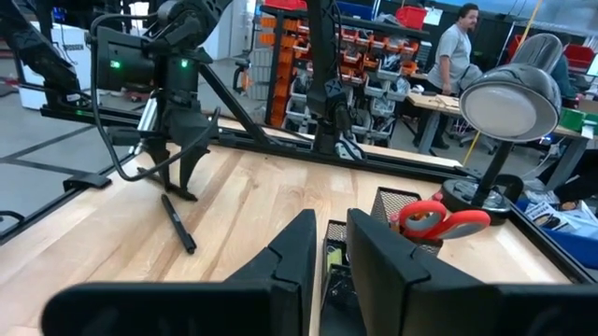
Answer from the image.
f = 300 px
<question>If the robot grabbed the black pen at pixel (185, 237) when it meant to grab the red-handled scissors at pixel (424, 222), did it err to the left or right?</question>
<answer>Left.</answer>
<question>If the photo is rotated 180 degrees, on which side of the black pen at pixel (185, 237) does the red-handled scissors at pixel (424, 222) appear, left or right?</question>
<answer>Left.</answer>
